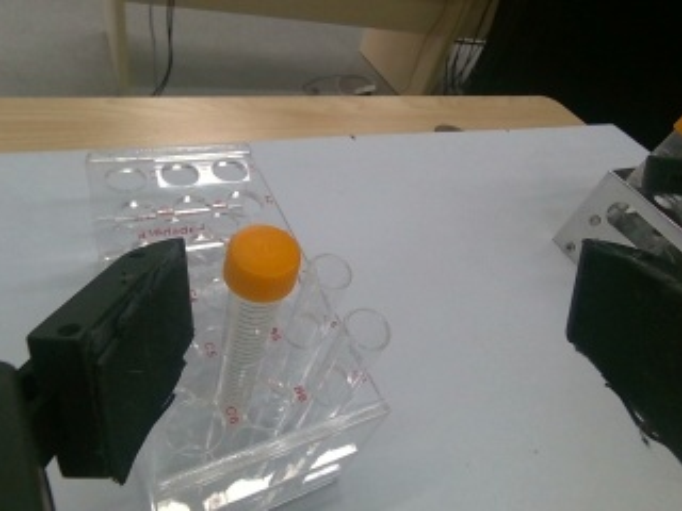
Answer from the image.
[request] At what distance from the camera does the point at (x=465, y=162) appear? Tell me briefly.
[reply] The depth is 0.436 m.
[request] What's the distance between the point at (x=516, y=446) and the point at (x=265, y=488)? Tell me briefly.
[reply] That's roughly 0.143 m.
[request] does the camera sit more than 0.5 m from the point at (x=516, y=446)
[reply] No.
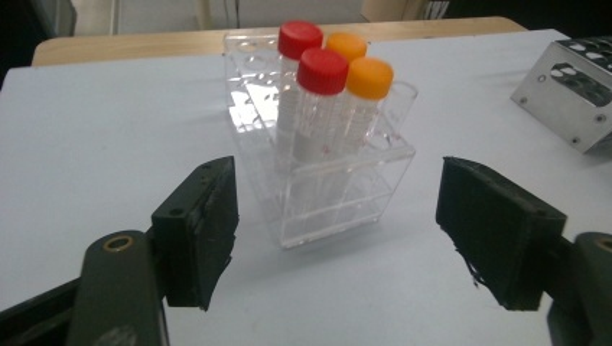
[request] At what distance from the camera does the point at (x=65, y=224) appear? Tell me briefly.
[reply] The depth is 0.200 m.
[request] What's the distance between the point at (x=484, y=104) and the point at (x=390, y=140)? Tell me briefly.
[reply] That's roughly 0.243 m.
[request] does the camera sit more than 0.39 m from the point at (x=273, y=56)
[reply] No.
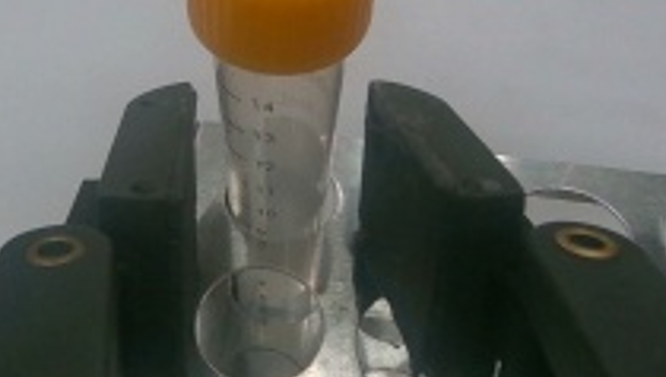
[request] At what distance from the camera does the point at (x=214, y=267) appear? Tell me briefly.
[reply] The depth is 0.093 m.
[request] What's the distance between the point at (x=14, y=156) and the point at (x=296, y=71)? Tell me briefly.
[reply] That's roughly 0.167 m.
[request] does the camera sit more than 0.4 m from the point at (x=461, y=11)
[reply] No.
